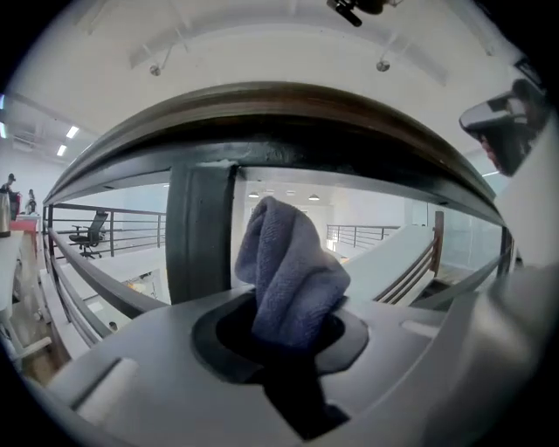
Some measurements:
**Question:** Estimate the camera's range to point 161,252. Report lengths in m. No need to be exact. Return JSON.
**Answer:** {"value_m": 2.17}

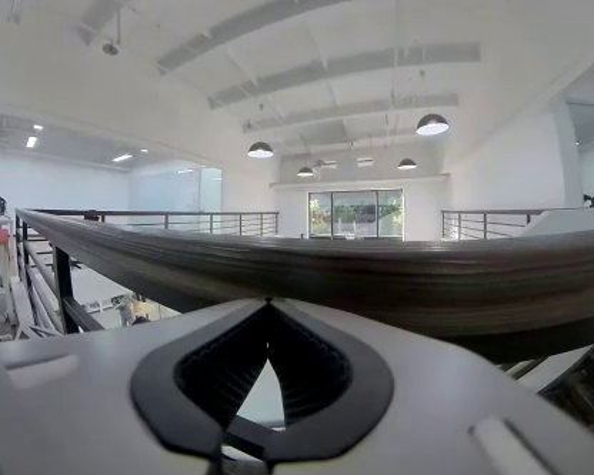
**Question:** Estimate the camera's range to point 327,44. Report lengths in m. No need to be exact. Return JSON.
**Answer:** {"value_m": 2.25}

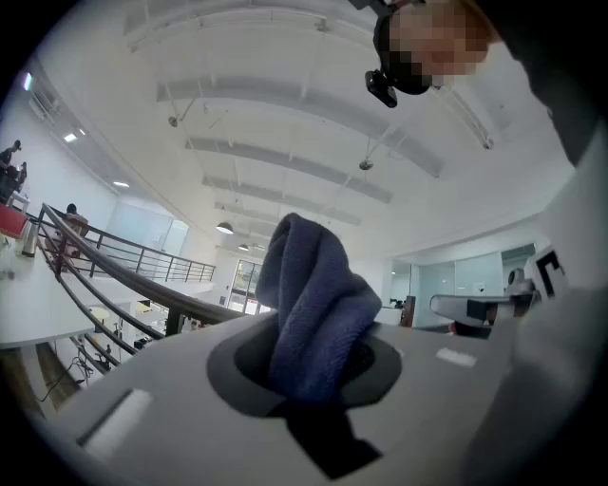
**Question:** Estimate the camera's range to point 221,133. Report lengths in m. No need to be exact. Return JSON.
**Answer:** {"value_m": 2.07}

